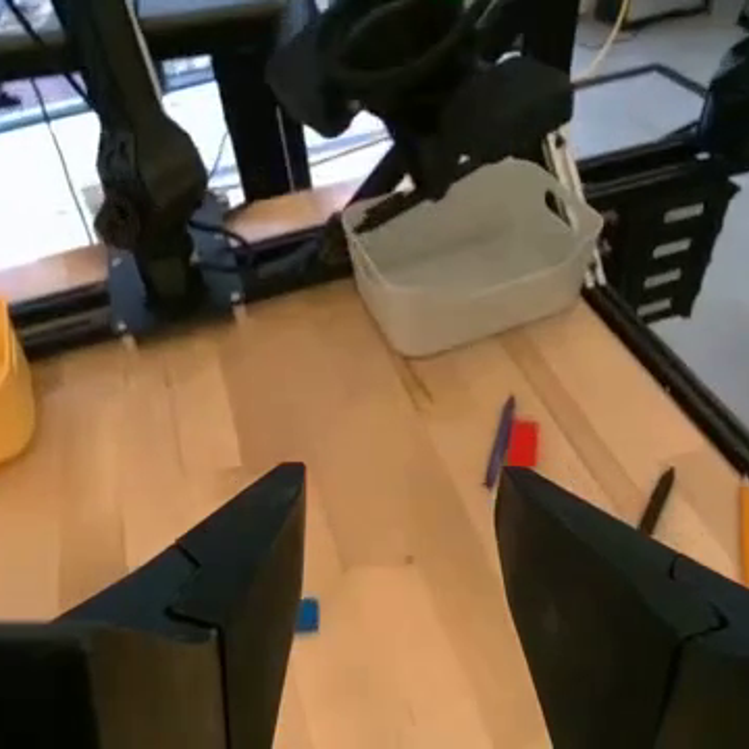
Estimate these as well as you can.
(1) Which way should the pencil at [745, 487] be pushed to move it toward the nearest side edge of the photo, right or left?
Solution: right
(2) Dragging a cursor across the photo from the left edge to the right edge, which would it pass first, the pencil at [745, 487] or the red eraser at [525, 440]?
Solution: the red eraser
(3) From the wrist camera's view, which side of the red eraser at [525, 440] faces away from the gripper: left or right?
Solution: right
